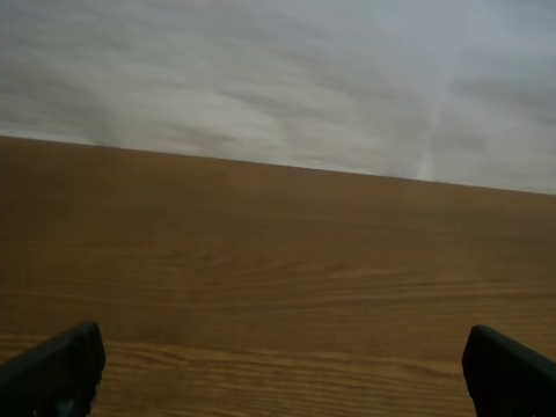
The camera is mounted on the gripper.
Q1. For this image, determine the depth of the pale wall seen at 287,70. Reply in plain English.
A1. 558 millimeters.

Q2. Which sits closer to the camera, the surface at 418,271 or the surface at 121,385, in this frame? Reply in plain English.
A2. The surface at 121,385 is nearer the lens.

Q3. Quick one: depth of the surface at 346,238? Reply in plain English.
A3. Its depth is about 465 millimeters.

Q4. How far does the surface at 43,42 lie from the point of view of this shot? Reply in plain English.
A4. 530 millimeters or so.

